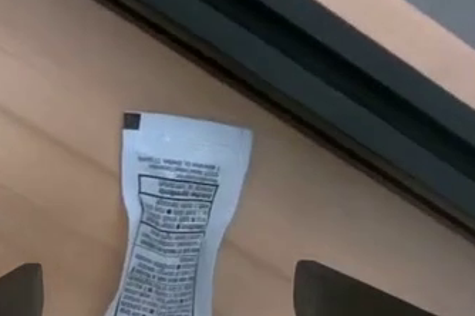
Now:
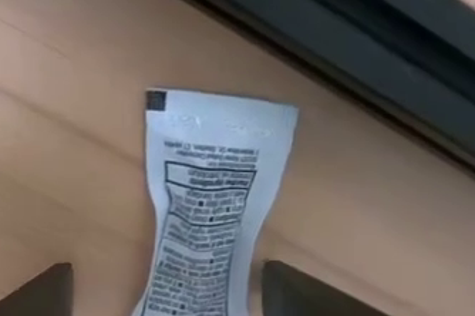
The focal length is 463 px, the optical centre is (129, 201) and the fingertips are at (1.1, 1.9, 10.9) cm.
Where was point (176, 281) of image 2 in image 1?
[146, 286]
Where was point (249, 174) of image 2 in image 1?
[212, 188]
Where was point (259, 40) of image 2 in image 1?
[220, 74]
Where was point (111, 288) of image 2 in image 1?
[85, 292]
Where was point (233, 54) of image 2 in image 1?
[198, 85]
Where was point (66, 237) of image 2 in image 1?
[48, 242]
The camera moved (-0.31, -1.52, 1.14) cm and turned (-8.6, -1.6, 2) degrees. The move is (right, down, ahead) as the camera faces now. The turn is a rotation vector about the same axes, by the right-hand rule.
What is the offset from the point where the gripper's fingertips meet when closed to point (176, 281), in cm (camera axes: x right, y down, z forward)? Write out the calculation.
Same point in image 1: (146, 286)
Lens distortion: small
Without the rotation = (146, 286) rotated by (8.6, 1.6, -2) degrees = (160, 215)
Disparity in y = 215 − 281 = -66 px
Pixels from centre = 215 − 201 = 14 px
Depth = (focal length × move down − pixels from centre × move ahead) ÷ disparity = (463 × (-1.52) − 14 × 1.14) ÷ (-66) = (-703.76 − 15.96) ÷ (-66) = -719.72 ÷ (-66) = 10.9 cm
Right of the camera = (x − centre x) × depth ÷ focal length = (176 − 129) × 10.9 ÷ 463 = 1.1 cm
Down from the camera = (y − centre y) × depth ÷ focal length = (281 − 201) × 10.9 ÷ 463 = 1.9 cm
Offset = (right, down, depth) − fingertips = (1.1, 1.9, 10.9) − (1.1, 1.9, 10.9) = (0.0, 0.0, 0.0) cm
If I closed now, would that point be between the fingertips? yes
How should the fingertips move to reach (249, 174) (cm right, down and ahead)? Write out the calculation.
Same point in image 1: (212, 188)
Lens distortion: small
Without the rotation = (212, 188) rotated by (8.6, 1.6, -2) degrees = (225, 114)
Disparity in y = 114 − 174 = -60 px
Pixels from centre = 114 − 201 = -87 px
Depth = (focal length × move down − pixels from centre × move ahead) ÷ disparity = (463 × (-1.52) − (-87) × 1.14) ÷ (-60) = (-703.76 − (-99.18)) ÷ (-60) = -604.58 ÷ (-60) = 10.1 cm
Right of the camera = (x − centre x) × depth ÷ focal length = (249 − 129) × 10.1 ÷ 463 = 2.6 cm
Down from the camera = (y − centre y) × depth ÷ focal length = (174 − 201) × 10.1 ÷ 463 = -0.6 cm
Offset = (right, down, depth) − fingertips = (2.6, -0.6, 10.1) − (1.1, 1.9, 10.9) = (1.5, -2.5, -0.8) cm
If I closed now, would that point be between the fingertips? no
